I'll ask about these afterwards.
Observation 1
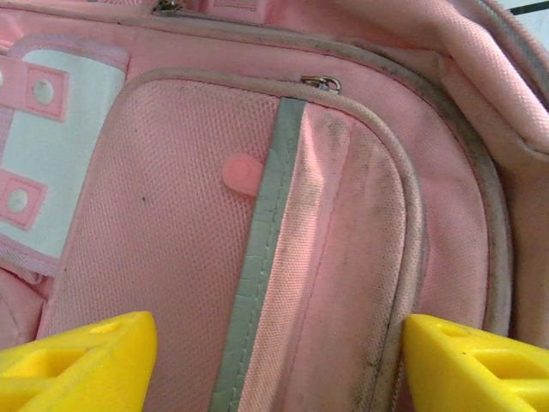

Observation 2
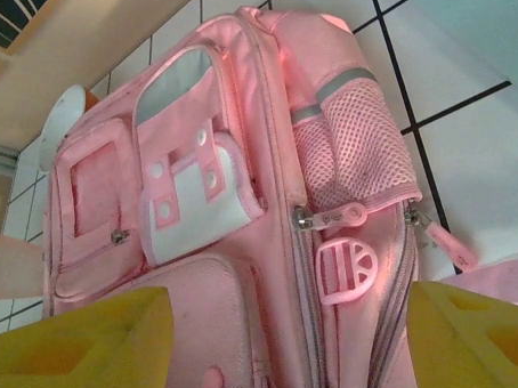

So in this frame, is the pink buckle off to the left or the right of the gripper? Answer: right
